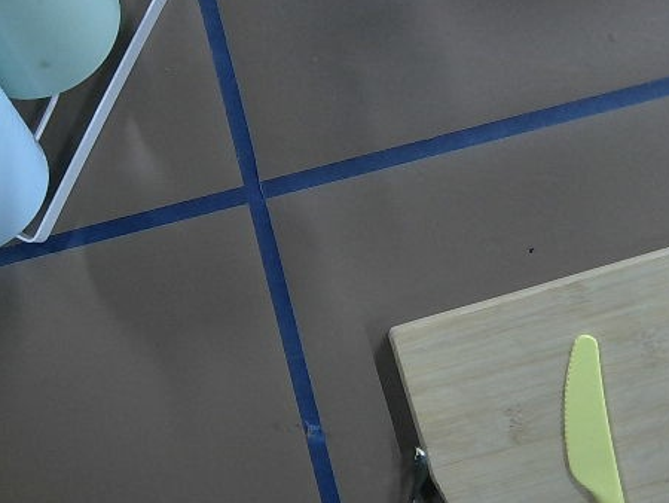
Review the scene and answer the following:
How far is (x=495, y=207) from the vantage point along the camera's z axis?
0.378 m

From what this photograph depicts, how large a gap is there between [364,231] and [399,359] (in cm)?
7.1

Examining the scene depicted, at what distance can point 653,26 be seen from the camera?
38.1cm

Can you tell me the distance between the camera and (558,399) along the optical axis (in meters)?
0.363

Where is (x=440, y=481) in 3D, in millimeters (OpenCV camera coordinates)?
(55, 119, 362)

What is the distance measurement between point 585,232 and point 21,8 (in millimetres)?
291

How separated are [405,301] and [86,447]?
0.192m

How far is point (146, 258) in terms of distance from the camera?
0.378 meters

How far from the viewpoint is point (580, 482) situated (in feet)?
1.182

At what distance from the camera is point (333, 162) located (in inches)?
14.93

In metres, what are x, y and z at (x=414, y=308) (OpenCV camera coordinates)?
(0.042, 0.031, 0.376)

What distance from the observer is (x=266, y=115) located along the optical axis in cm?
38.0

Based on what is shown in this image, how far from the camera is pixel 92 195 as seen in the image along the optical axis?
0.380 metres

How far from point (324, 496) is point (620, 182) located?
22.9 cm

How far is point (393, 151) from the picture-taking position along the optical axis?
379mm

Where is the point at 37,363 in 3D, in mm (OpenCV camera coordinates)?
(-165, 63, 375)

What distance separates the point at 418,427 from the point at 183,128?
0.205m

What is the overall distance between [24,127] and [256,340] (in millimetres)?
162
